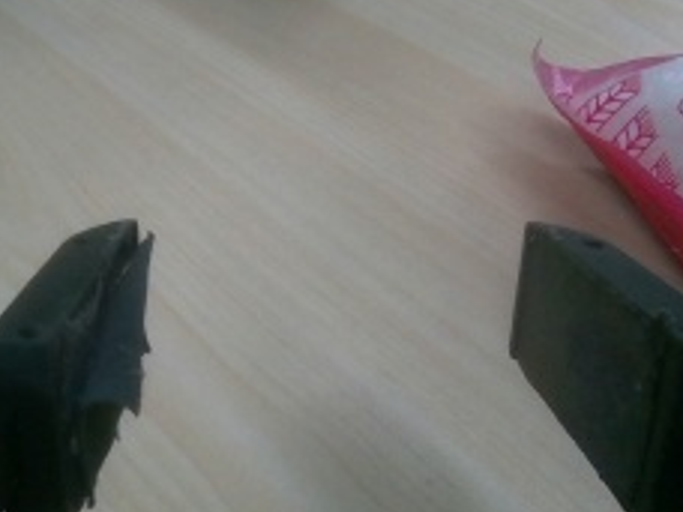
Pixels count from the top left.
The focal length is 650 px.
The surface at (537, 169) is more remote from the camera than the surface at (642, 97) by 0.026 m.
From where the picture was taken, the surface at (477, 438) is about 0.143 m away.
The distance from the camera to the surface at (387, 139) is 0.192 m.
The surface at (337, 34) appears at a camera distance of 0.220 m.
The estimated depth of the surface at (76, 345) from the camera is 0.068 m.
